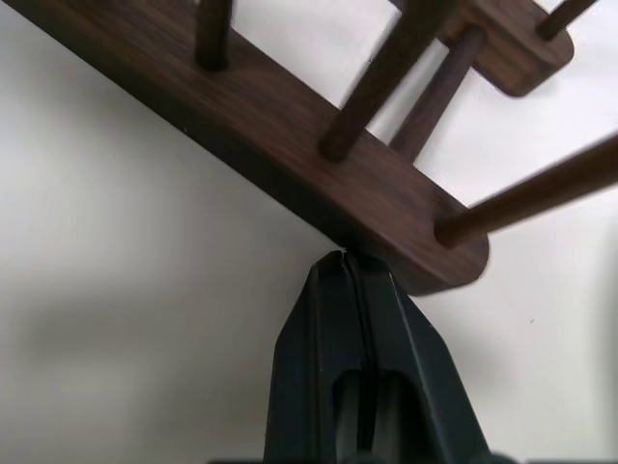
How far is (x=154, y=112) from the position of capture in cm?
9.9

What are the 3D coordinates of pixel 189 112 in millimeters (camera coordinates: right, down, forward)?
(-27, -28, 88)

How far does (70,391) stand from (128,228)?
0.121ft

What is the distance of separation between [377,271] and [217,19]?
62 mm

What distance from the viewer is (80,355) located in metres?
0.081

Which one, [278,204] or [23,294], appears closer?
[23,294]

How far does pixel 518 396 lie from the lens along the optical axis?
108 millimetres

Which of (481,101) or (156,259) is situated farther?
(481,101)

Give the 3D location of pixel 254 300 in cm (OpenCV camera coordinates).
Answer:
(-1.2, 1.7, 9.4)

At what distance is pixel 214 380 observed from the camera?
0.085 metres

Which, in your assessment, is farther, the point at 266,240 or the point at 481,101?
the point at 481,101

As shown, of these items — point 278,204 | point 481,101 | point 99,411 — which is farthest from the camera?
point 481,101

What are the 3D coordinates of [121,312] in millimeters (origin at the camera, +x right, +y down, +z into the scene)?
(-42, 18, 86)

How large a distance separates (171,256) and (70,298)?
0.076ft

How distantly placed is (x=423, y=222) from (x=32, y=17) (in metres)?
0.108

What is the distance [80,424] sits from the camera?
0.255 ft

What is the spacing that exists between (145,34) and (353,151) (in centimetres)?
5.4

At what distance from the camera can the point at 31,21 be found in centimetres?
9.5

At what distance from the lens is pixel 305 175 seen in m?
0.087

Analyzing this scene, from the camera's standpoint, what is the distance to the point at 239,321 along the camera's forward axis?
9.1 centimetres

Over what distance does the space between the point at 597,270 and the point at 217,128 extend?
13.6 centimetres

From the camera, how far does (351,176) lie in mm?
90

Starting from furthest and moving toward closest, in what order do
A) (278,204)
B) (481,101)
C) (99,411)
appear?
(481,101) → (278,204) → (99,411)
